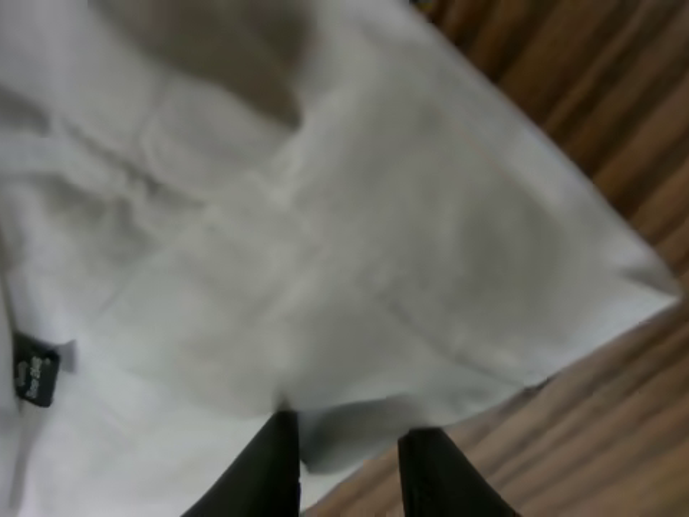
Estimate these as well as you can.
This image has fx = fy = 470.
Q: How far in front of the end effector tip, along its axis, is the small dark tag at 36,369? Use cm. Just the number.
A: 0.9
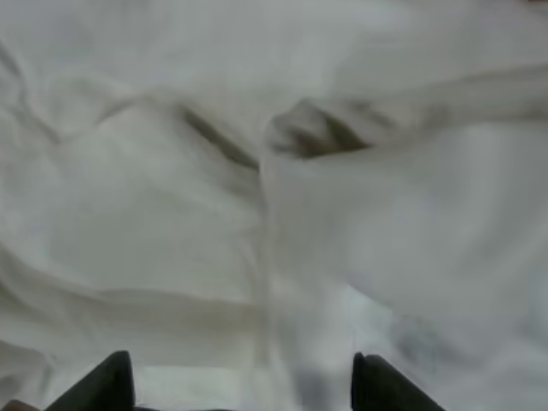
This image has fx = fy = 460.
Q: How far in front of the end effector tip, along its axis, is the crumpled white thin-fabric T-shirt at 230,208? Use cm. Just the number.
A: 7.0
